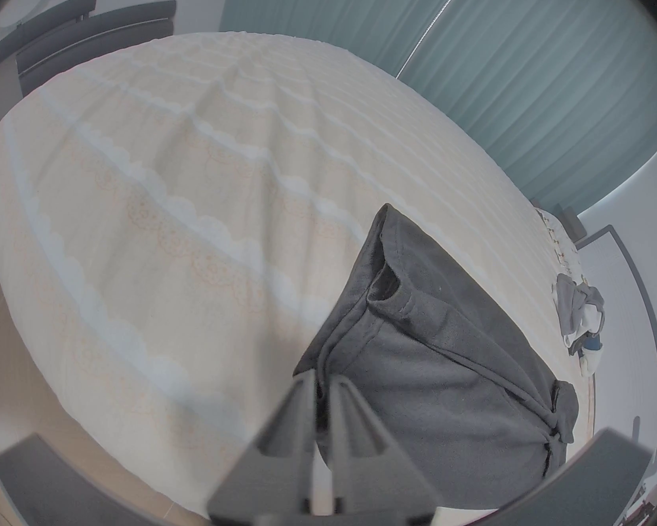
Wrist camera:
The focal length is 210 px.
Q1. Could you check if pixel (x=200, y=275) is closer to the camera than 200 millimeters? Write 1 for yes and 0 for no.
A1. 1

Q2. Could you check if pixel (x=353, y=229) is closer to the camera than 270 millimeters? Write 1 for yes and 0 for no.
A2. 1

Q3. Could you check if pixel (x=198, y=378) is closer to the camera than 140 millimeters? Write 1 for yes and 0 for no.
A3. 1

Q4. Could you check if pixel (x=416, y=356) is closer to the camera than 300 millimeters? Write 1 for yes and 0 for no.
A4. 1

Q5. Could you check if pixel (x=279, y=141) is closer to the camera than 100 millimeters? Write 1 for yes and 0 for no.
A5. 0

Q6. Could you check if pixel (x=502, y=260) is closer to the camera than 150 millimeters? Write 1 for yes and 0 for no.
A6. 0

